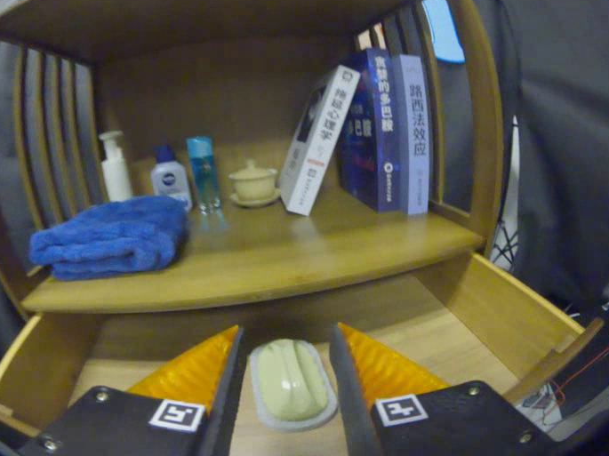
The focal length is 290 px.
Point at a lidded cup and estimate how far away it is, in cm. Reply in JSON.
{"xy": [253, 181], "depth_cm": 44.5}
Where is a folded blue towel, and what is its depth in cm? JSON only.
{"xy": [112, 238], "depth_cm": 26.4}
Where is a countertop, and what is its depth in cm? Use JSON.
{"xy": [281, 260], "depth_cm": 29.1}
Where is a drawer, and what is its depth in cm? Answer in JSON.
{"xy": [494, 314], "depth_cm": 23.9}
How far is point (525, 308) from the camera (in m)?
0.196
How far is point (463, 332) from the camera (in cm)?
27.1
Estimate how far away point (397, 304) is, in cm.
34.5
